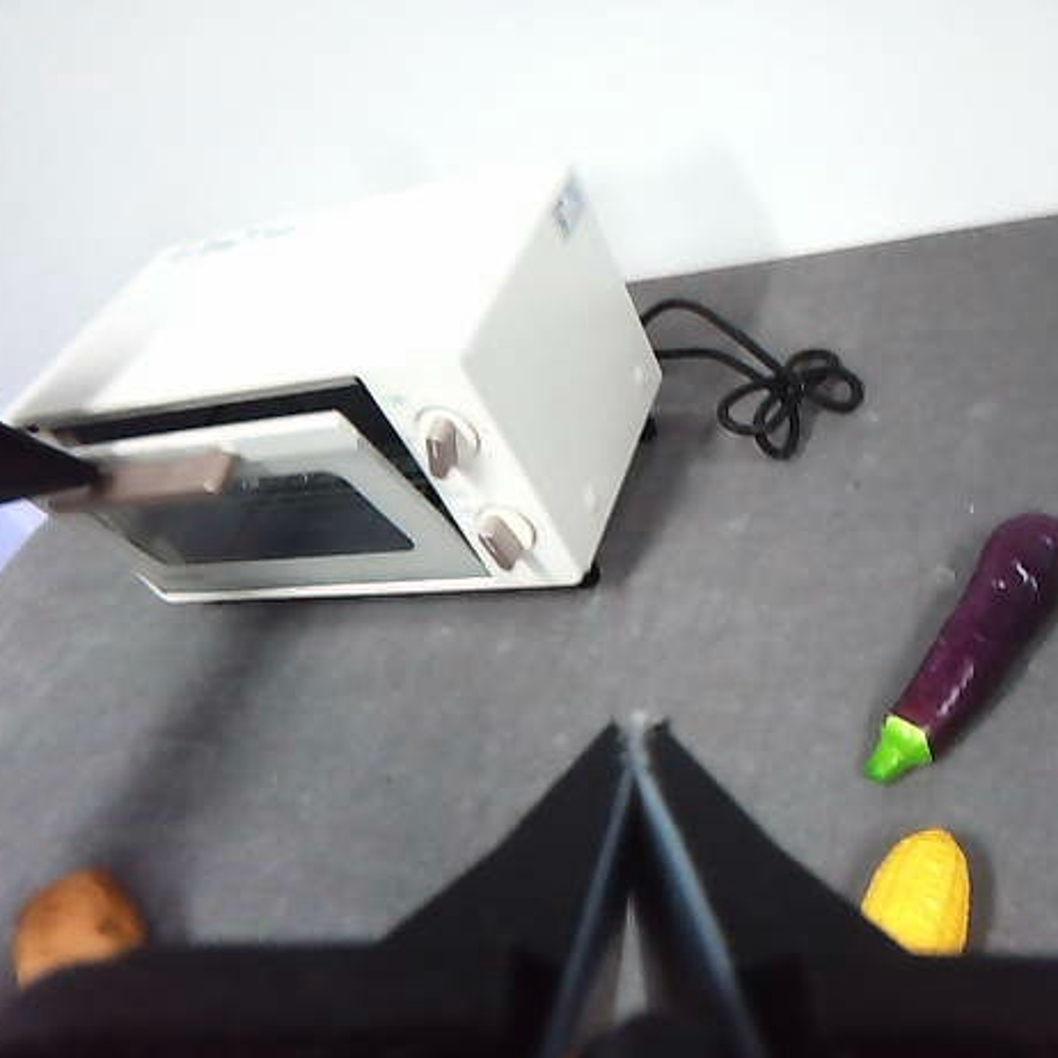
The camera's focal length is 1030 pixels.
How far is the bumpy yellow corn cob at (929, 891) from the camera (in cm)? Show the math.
Physical span ≈ 4.1 cm
Edges: (866, 891), (969, 891)
Span in pixels = 969 − 866 = 103 px
Distance = focal length × physical span / span in pixels = 1030 × 4.1 / 103 = 41.0 cm
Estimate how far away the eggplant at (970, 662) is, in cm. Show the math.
Physical span ≈ 15.1 cm
Edges: (909, 771), (1052, 518)
Span in pixels = √((1052 − 909)² + (771 − 518)²) = 291 px
Distance = focal length × physical span / span in pixels = 1030 × 15.1 / 291 = 53.4 cm
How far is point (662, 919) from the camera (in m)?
0.10
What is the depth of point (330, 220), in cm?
70.0
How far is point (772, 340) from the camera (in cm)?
79.0
